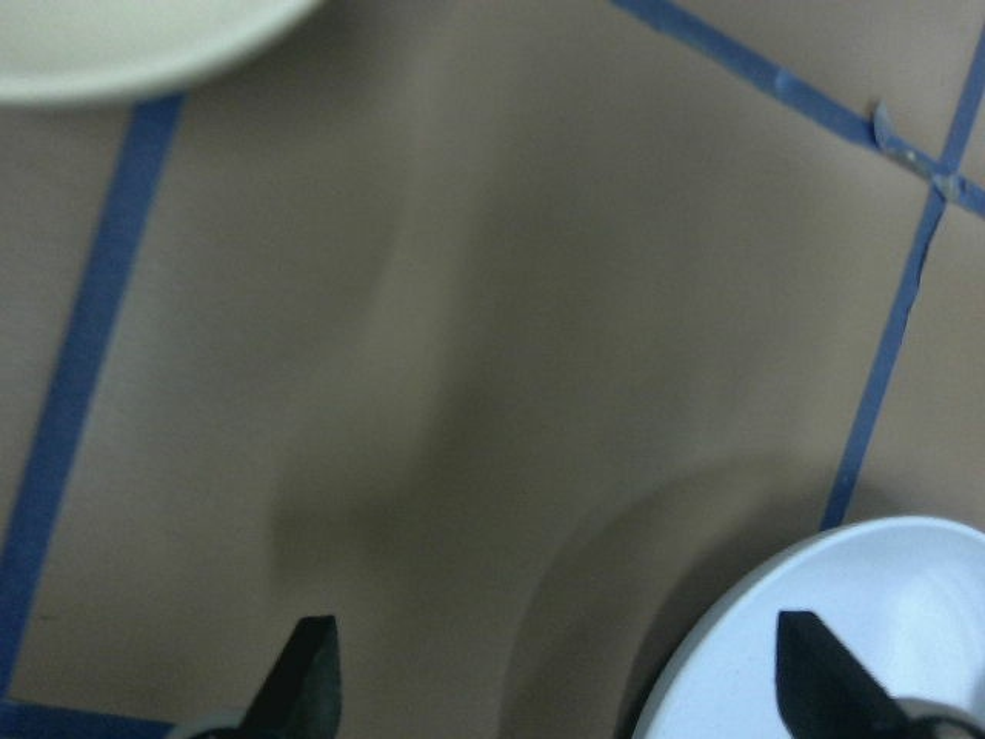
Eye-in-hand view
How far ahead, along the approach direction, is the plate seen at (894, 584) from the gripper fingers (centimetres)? 10.1 cm.
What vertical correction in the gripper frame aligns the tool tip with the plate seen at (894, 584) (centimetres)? 3.2 cm down.
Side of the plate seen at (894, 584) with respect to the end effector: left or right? Right.
